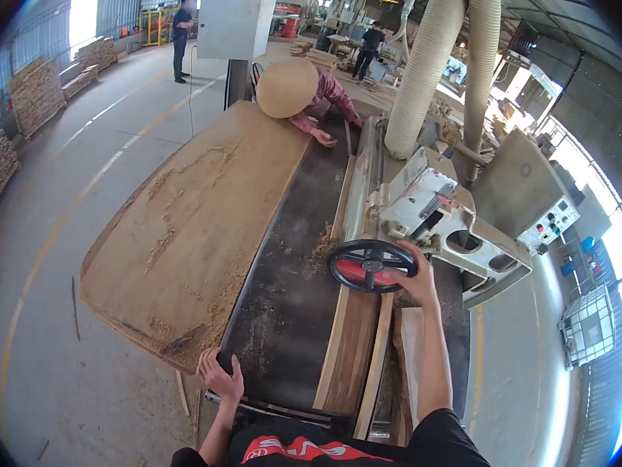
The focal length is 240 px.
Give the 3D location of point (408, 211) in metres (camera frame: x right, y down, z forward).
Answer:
(0.270, -0.062, 0.626)

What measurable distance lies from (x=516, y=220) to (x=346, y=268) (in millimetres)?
754

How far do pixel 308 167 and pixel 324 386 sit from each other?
850 mm

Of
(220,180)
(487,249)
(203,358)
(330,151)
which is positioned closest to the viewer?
(203,358)

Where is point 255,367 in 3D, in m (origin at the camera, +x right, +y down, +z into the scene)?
(-0.146, 0.352, 0.548)

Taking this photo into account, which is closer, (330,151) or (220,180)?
(220,180)

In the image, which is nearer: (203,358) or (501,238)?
(203,358)

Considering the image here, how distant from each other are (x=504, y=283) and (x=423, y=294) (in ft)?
2.297

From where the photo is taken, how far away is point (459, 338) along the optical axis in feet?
2.403

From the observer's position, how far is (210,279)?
2.189 feet

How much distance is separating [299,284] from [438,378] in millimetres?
480

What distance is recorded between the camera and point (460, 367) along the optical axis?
26.00 inches

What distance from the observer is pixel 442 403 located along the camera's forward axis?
324 mm

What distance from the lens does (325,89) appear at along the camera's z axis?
123.6cm

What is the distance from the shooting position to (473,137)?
90.3 cm

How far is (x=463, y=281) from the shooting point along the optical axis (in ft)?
2.882

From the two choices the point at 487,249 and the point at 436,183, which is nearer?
the point at 436,183

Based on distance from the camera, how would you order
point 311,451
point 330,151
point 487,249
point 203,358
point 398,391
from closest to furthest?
point 311,451, point 203,358, point 398,391, point 487,249, point 330,151

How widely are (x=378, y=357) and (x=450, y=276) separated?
0.526m

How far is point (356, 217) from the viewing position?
0.739m

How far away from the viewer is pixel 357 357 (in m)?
0.603

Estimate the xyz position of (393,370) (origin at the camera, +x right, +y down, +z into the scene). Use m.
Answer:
(0.254, 0.414, 0.612)

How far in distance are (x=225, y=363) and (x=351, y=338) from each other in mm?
359
